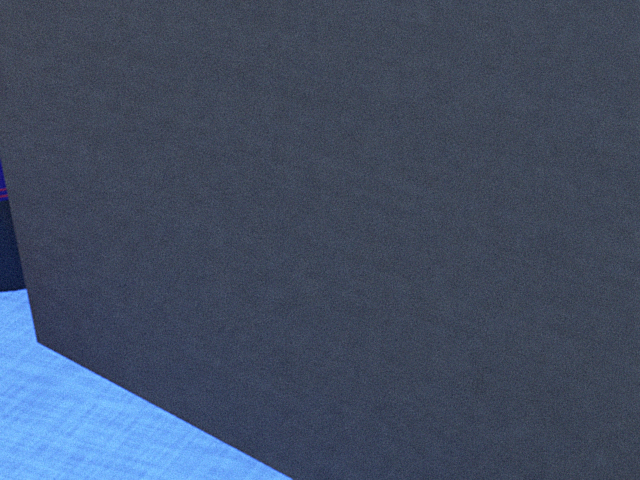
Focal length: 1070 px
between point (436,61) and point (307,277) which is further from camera point (307,277)
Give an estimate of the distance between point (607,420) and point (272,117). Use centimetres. 10.7
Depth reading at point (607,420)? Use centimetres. 23.3
